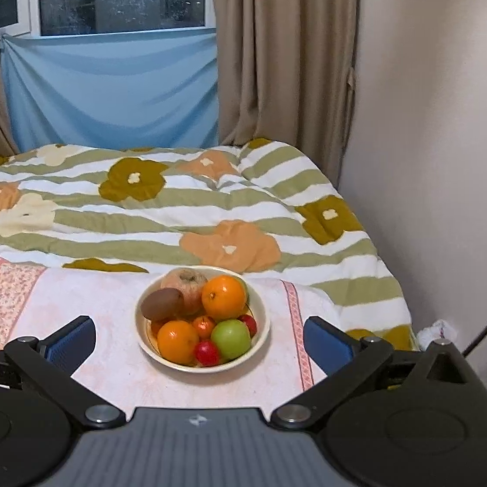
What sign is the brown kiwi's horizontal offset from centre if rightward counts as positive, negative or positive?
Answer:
negative
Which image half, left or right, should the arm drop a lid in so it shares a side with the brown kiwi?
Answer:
left
